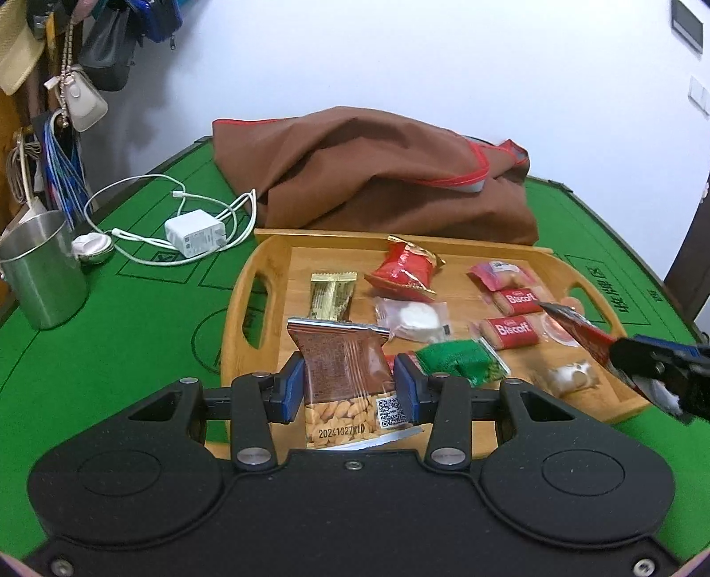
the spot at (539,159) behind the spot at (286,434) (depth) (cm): 56.7
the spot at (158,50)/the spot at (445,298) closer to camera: spot at (445,298)
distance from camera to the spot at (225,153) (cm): 55.9
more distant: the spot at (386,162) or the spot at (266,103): spot at (266,103)
